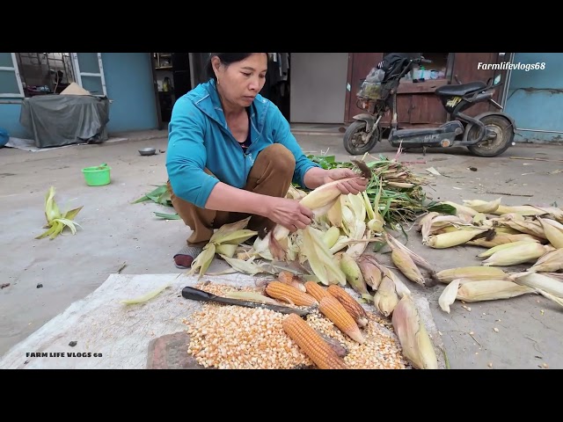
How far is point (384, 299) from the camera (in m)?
1.536
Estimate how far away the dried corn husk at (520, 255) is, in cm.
193.2
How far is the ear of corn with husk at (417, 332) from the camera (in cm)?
125.4
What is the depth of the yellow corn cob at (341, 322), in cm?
135.9
